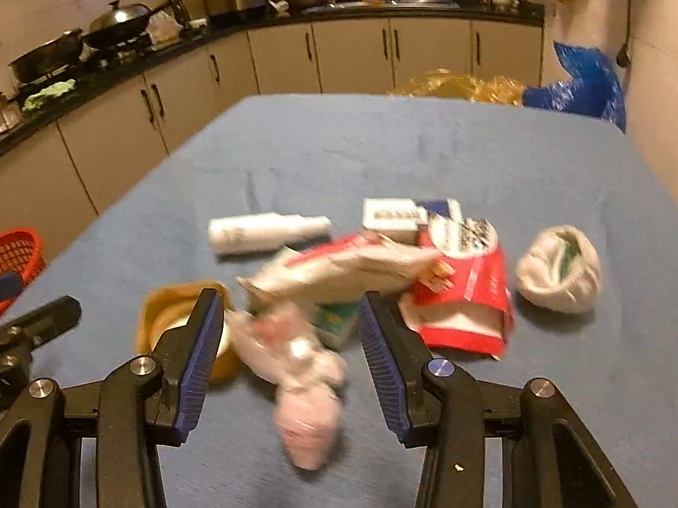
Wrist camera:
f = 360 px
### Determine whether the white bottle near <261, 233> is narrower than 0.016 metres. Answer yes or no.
No

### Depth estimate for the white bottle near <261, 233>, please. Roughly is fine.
0.29 metres

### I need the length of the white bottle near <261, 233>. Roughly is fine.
0.10 metres

